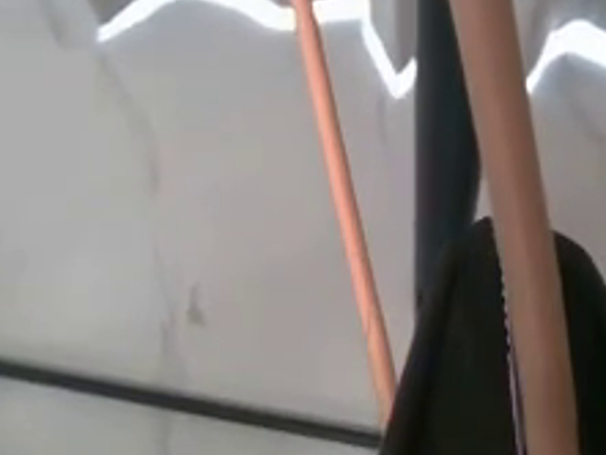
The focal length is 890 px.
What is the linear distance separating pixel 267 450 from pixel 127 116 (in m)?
0.512

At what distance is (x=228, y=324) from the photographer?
1.166 metres

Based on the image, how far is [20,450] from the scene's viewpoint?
1129mm

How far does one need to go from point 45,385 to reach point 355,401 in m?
0.388

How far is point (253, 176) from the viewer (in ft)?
4.084

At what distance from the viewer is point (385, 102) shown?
1.273 metres

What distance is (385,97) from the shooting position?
50.28 inches

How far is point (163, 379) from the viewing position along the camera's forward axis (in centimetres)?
114.6

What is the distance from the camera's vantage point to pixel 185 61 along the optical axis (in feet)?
4.342

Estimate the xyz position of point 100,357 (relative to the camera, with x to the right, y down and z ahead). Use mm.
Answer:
(-251, 165, 1166)

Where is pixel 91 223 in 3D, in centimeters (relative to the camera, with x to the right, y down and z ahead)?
(-27.5, -0.5, 123.9)

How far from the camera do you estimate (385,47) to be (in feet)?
4.197

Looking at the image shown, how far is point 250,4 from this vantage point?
1.327 meters

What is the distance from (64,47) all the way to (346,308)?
0.570m

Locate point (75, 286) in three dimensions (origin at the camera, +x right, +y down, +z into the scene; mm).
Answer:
(-289, 77, 1206)

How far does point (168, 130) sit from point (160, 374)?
13.66 inches
